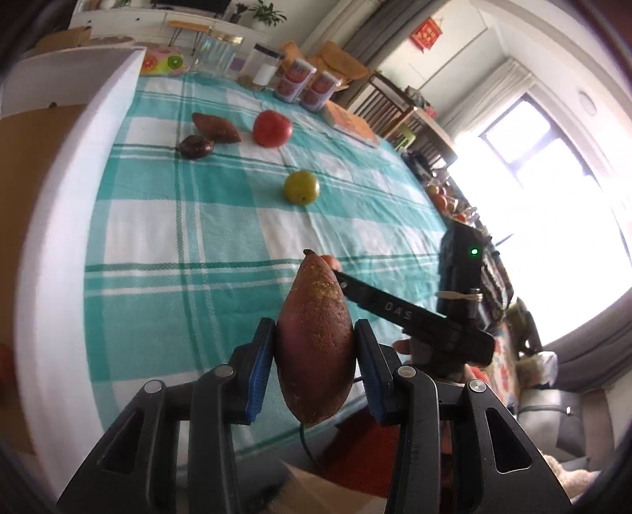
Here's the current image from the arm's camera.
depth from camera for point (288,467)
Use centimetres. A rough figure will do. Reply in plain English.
16 centimetres, roughly.
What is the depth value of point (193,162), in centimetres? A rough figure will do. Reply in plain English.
It's roughly 27 centimetres from the lens.
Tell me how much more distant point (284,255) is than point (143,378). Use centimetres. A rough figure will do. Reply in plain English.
Around 14 centimetres deeper.
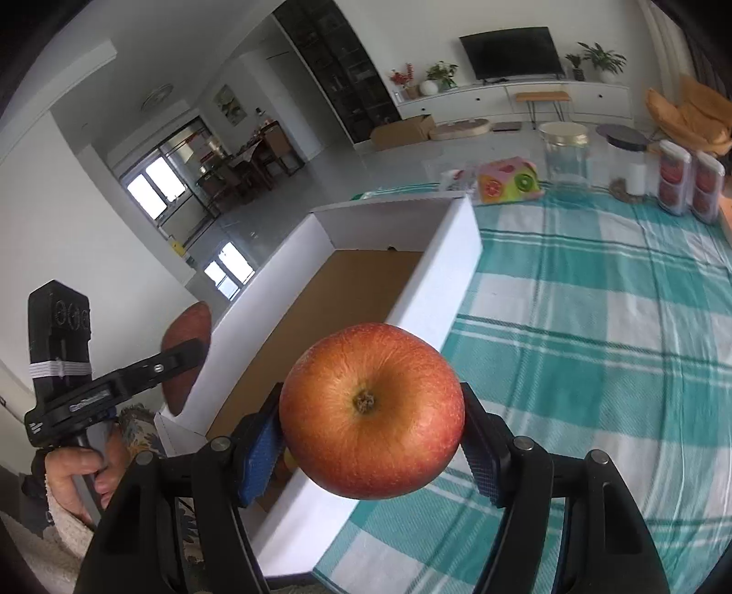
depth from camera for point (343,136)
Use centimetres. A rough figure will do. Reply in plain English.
388 centimetres, roughly.
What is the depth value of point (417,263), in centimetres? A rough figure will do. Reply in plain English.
It's roughly 43 centimetres from the lens.
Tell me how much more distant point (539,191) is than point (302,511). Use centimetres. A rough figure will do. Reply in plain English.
Around 20 centimetres deeper.
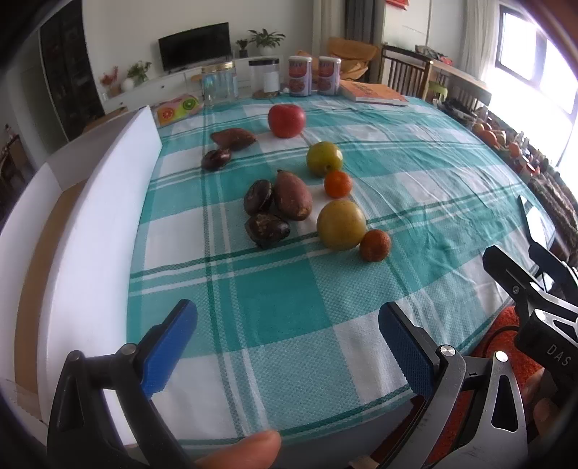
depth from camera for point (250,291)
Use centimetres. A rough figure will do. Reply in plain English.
20 centimetres, roughly.
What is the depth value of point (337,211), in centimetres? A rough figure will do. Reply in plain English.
It's roughly 20 centimetres from the lens.
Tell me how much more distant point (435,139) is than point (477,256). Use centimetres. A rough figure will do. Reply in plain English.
Around 19 centimetres deeper.
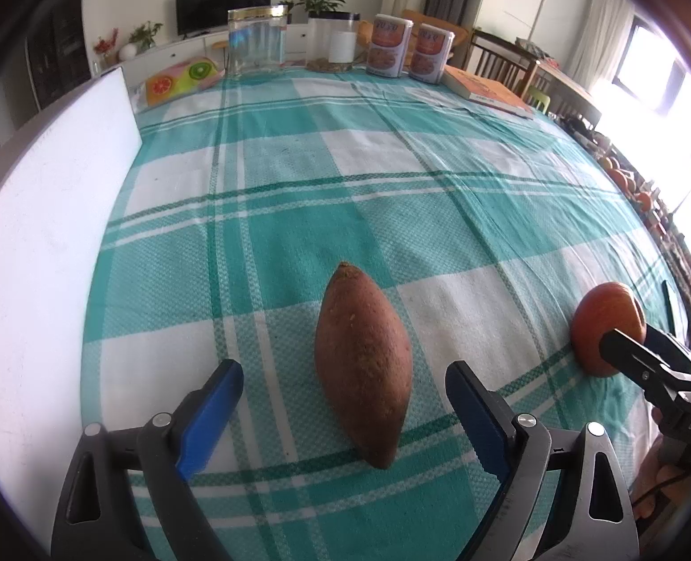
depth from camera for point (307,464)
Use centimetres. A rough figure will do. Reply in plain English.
10 centimetres, roughly.
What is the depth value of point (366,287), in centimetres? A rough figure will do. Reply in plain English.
It's roughly 11 centimetres from the lens.
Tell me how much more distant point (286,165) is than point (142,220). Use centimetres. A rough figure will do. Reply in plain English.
Around 4 centimetres deeper.
